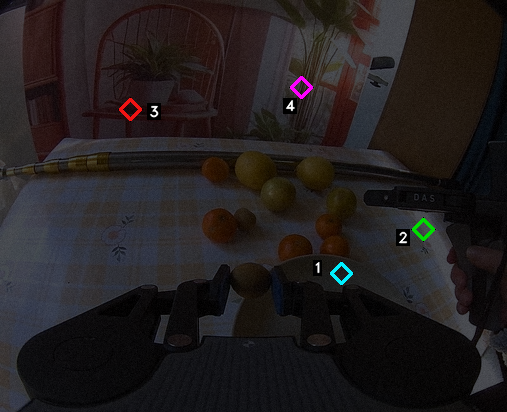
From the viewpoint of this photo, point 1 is 238 mm away.
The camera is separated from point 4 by 685 mm.
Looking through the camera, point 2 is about 357 mm away.
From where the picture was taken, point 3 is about 643 mm away.
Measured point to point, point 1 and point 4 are 660 mm apart.
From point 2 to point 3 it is 847 mm.
